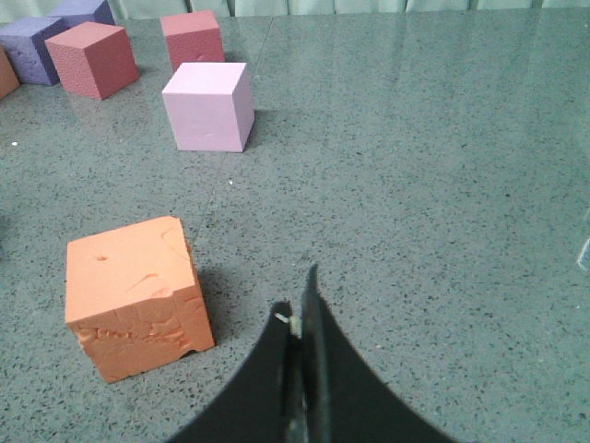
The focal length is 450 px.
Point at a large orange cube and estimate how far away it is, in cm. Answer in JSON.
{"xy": [135, 313], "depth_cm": 23.2}
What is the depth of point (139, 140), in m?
0.45
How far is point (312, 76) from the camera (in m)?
0.53
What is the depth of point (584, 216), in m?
0.34
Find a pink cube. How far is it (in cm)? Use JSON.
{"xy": [207, 96], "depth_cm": 38.7}
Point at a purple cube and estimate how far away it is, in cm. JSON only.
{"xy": [78, 16], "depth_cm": 55.4}
